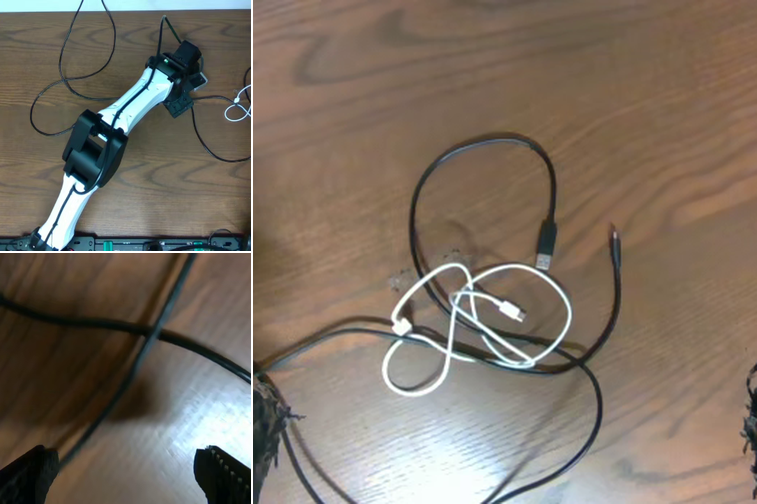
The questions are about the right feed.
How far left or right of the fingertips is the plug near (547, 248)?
Right by 0.04 meters
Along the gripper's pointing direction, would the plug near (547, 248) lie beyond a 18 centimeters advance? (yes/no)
Yes
